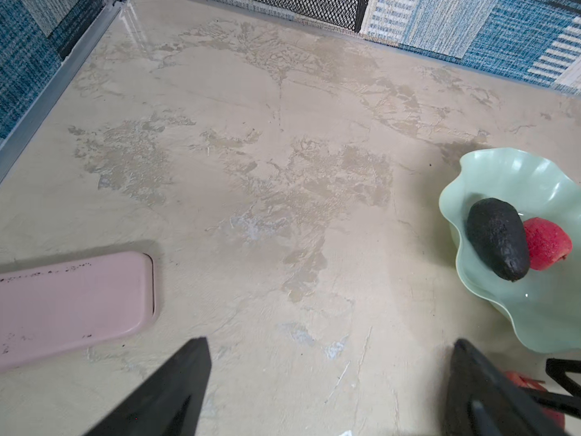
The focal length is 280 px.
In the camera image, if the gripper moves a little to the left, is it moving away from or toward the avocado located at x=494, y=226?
away from
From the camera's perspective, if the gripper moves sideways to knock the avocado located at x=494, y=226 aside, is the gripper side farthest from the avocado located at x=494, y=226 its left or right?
left
